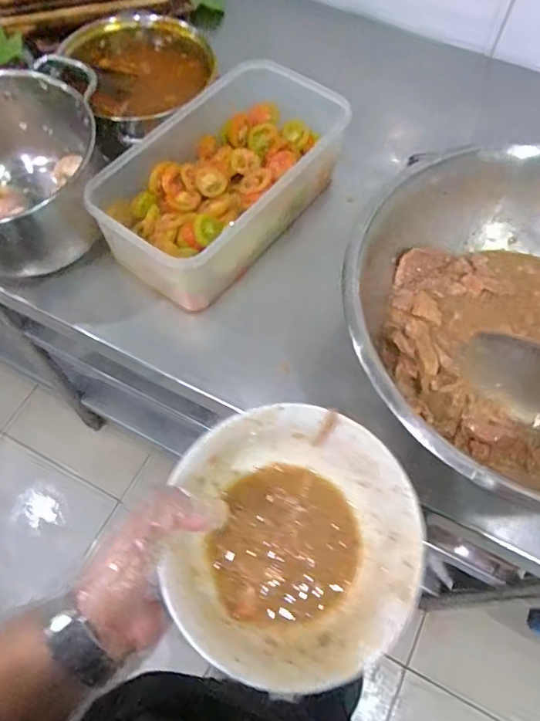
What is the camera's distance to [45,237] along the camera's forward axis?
1.796 feet

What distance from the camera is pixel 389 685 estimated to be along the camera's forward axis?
1216mm

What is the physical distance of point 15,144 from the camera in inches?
24.52

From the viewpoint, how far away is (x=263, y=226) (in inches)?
21.80

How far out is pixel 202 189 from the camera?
62.5 cm

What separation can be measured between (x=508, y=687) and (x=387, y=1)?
4.898ft

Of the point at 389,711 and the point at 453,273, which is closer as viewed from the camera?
the point at 453,273

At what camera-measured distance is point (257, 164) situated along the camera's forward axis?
640mm

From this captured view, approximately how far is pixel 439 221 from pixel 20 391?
1.356 metres

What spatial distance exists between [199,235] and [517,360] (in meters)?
0.367

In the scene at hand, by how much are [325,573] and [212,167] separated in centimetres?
48.0

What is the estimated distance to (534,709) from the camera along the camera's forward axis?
1.194 metres

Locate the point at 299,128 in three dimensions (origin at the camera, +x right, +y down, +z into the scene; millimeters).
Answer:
(38, -293, 647)

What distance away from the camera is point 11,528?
151.8cm

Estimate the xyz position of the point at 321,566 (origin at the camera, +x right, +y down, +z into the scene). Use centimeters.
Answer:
(3.7, 15.0, 37.1)

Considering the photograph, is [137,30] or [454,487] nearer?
[454,487]

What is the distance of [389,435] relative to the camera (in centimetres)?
51.7

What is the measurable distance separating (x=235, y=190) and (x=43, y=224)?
22.5 cm

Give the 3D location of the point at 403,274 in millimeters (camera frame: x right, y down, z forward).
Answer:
(142, -91, 543)

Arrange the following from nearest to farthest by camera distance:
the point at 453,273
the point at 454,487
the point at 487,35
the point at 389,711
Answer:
the point at 454,487 → the point at 453,273 → the point at 487,35 → the point at 389,711

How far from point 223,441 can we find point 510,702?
1.287 meters

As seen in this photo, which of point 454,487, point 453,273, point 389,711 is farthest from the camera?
point 389,711

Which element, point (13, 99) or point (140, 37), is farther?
point (140, 37)
